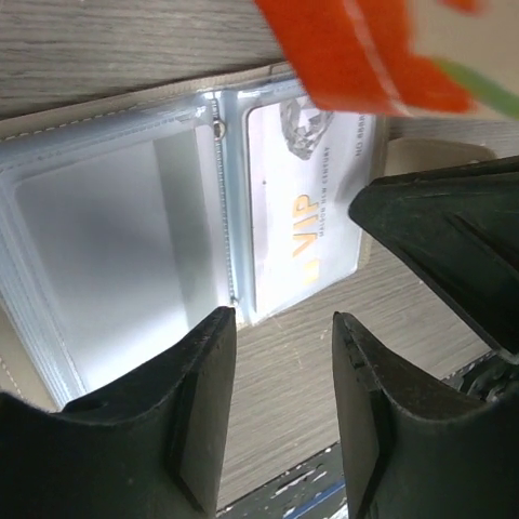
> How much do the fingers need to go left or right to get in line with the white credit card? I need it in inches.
right 0.4 in
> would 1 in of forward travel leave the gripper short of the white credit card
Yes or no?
yes
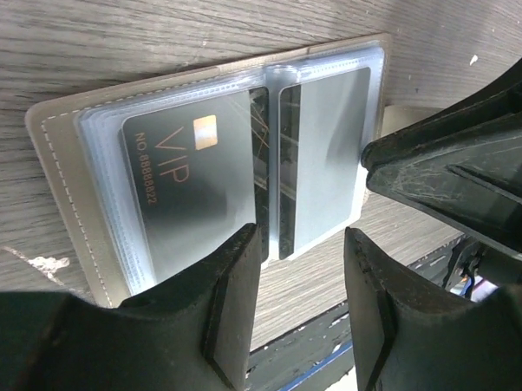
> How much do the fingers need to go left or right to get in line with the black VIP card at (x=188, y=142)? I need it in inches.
left 1.5 in
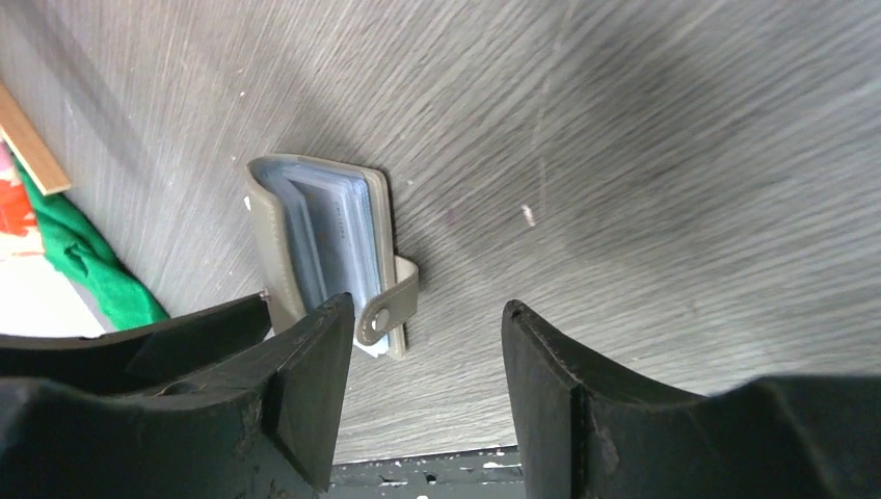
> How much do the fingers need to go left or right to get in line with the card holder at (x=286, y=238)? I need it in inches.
left 2.6 in
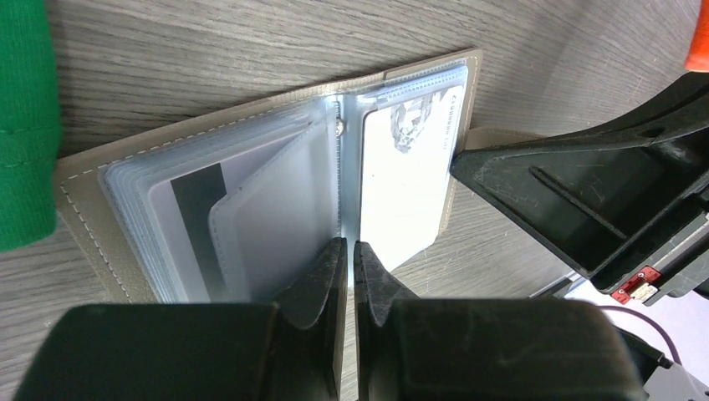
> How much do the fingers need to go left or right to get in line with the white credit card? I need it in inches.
right 0.9 in
